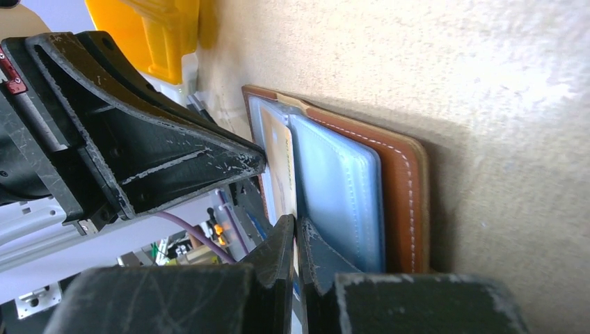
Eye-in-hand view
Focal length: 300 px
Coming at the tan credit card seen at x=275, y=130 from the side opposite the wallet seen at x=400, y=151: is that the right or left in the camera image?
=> left
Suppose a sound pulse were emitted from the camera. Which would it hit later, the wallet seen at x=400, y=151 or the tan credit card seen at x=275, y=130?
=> the tan credit card
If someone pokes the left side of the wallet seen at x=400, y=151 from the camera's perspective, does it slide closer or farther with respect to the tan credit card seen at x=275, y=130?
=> farther
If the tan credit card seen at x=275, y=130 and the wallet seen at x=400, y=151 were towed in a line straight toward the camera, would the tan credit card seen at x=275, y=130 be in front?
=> no
